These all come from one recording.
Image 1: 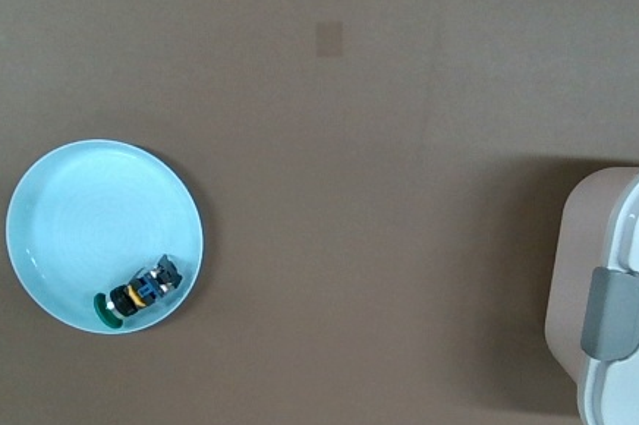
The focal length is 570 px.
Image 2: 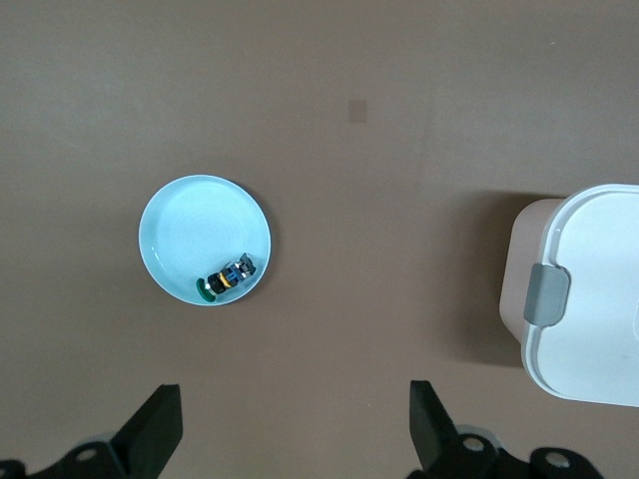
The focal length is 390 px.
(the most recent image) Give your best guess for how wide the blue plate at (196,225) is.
About 18.6cm.
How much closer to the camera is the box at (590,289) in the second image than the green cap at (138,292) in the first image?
12.3cm.
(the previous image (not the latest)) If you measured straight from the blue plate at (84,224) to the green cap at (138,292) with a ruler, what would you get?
About 9.1cm.
